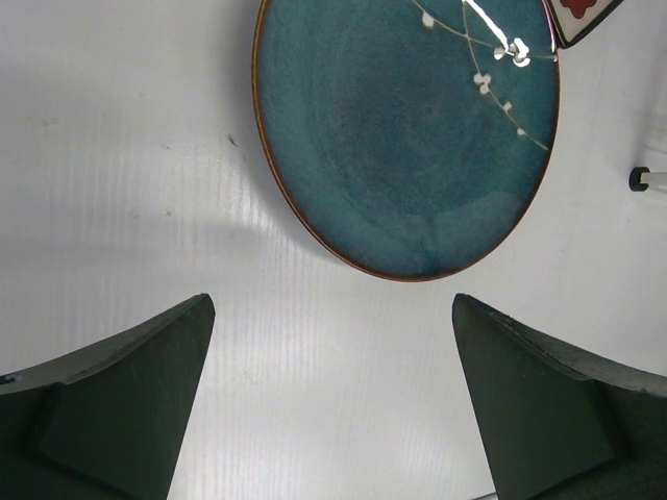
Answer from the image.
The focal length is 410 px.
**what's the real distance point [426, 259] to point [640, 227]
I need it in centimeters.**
Straight line: 28.7 centimeters.

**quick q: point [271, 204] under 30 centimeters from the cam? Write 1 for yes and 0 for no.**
1

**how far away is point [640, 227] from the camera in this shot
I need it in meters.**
Depth: 0.402 meters.

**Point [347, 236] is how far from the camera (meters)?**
I'd estimate 0.231 meters.

